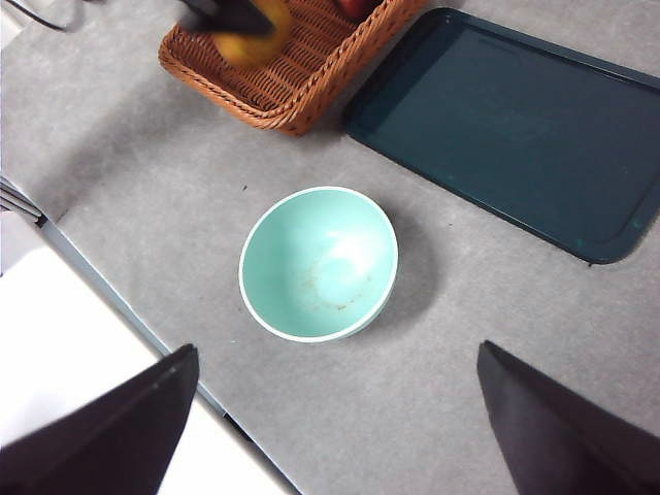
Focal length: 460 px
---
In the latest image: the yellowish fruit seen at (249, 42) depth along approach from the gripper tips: 37.3 cm
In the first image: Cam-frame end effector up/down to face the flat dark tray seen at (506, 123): up
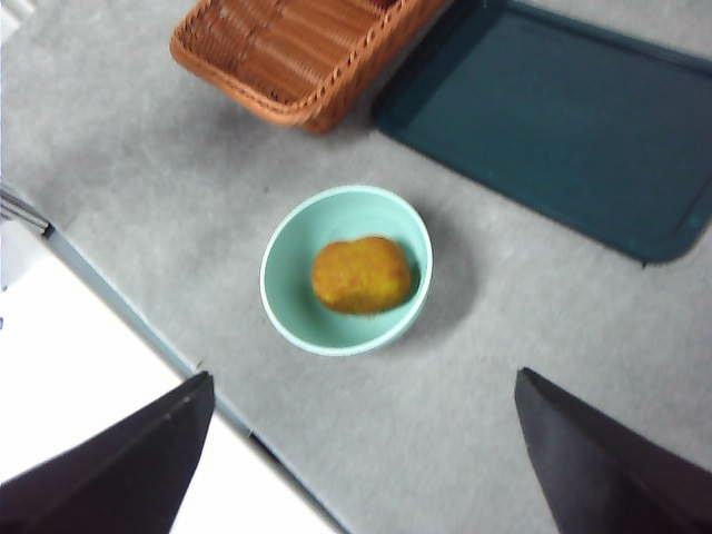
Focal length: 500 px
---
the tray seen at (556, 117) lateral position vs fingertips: right: 14.7 cm
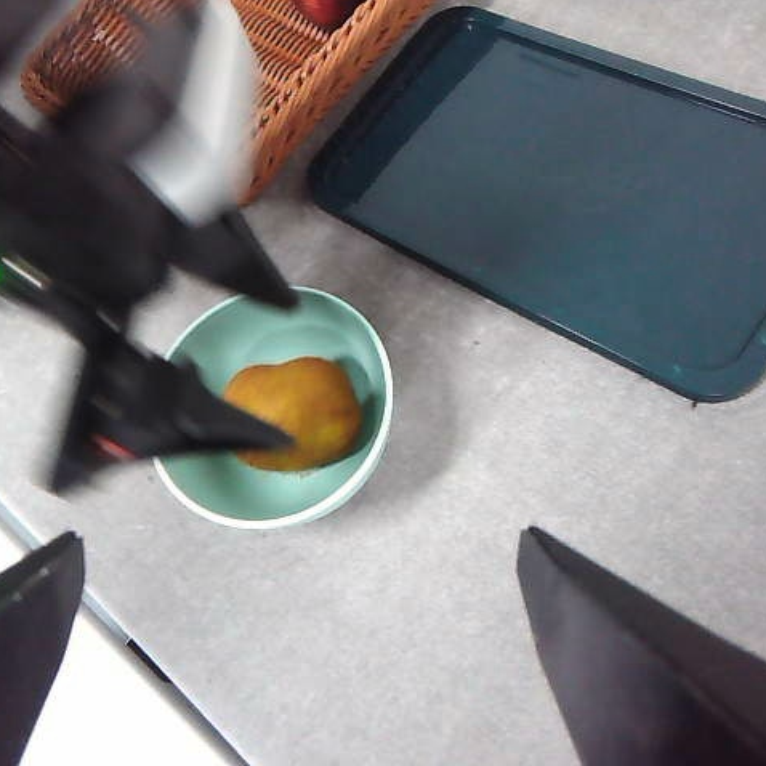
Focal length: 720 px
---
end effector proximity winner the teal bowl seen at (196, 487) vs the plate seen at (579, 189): the teal bowl
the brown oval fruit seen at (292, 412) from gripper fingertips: 21.1 cm
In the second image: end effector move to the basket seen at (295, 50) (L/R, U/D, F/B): left: 6.7 cm, up: 9.0 cm, forward: 42.5 cm
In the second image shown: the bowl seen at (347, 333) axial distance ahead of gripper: 21.6 cm
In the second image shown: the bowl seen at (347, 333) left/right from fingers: left: 1.3 cm
